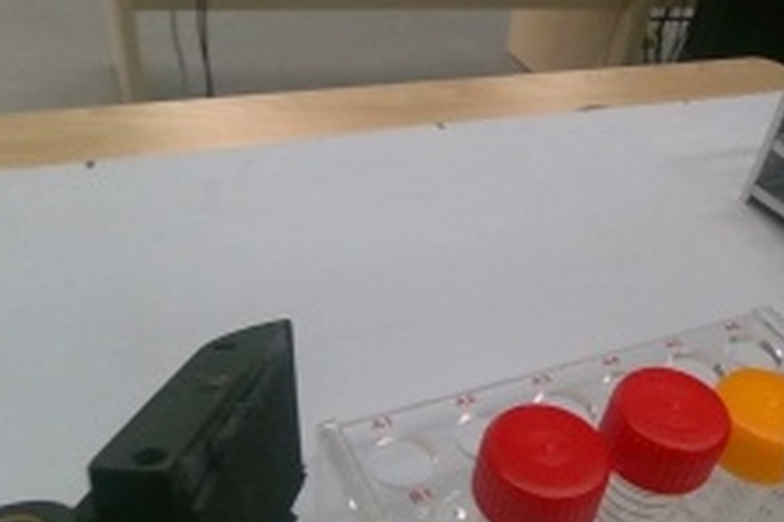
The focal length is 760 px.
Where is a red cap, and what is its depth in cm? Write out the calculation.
Pixel: (540, 467)
Edge pixels: (477, 453), (600, 494)
Size in pixels = √((600 − 477)² + (494 − 453)²) = 130 px
Actual size ≈ 2.0 cm
Depth = focal length × actual size ÷ size in pixels = 760 × 2.0 ÷ 130 = 11.7 cm
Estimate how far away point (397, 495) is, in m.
0.18
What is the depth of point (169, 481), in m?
0.06
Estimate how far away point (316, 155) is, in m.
0.42
